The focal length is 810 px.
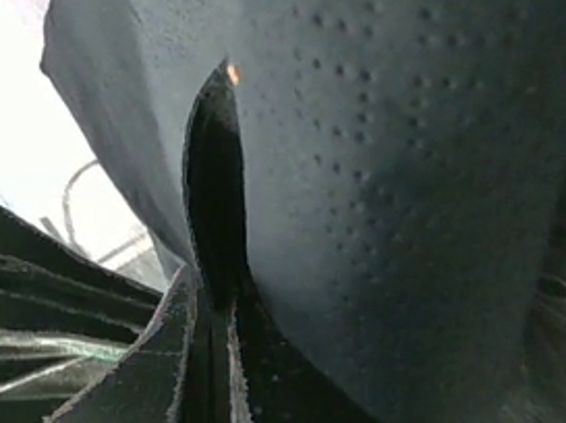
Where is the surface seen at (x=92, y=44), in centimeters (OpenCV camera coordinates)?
(-3.9, -3.4, 16.1)

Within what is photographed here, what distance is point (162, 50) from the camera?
0.425 ft

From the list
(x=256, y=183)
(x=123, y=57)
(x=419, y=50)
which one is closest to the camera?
(x=419, y=50)

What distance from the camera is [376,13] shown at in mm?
58

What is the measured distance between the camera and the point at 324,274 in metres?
0.084

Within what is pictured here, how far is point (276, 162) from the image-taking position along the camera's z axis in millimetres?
77

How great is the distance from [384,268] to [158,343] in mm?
40

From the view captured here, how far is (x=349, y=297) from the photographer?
8.4 cm

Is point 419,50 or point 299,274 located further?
point 299,274

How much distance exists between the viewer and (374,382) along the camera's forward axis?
92mm

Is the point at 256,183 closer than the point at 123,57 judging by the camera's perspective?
Yes

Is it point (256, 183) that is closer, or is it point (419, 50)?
point (419, 50)

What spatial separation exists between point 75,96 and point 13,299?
0.063 metres

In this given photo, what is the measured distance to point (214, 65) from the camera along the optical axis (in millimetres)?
115

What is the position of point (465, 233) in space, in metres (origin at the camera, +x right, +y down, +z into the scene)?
(0.016, 0.002, 0.072)

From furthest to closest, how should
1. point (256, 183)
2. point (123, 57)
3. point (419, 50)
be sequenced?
point (123, 57) > point (256, 183) > point (419, 50)

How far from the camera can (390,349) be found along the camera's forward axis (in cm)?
8.7

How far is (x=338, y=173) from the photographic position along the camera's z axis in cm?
7.2

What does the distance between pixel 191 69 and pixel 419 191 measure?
0.209ft

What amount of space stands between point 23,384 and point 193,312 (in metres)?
0.082

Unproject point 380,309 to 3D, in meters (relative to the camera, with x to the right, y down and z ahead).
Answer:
(0.010, 0.010, 0.083)
